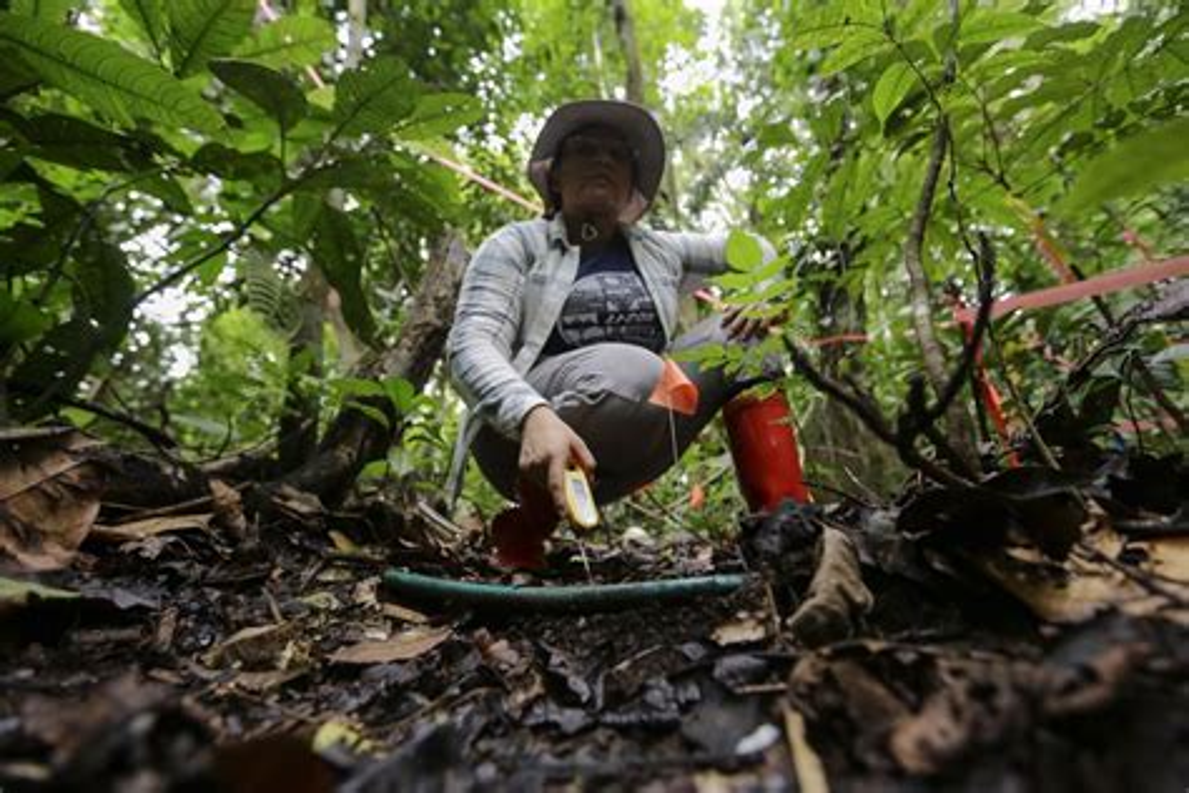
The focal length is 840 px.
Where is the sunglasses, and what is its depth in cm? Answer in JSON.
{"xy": [598, 149], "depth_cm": 194.4}
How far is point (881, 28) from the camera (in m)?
1.109
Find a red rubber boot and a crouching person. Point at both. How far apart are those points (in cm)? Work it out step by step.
Red rubber boot: at (766, 450), depth ≈ 171.0 cm
Crouching person: at (598, 337), depth ≈ 187.1 cm
Difference across the image ≈ 41.9 cm
Depth difference = 187.1 − 171.0 = 16.1 cm
Distance = √(difference across the image² + depth difference²) = √(41.9² + 16.1²) = 44.9 cm
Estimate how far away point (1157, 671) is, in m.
0.666
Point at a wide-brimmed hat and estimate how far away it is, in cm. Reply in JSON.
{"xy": [615, 119], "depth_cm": 195.2}
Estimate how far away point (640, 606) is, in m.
1.131
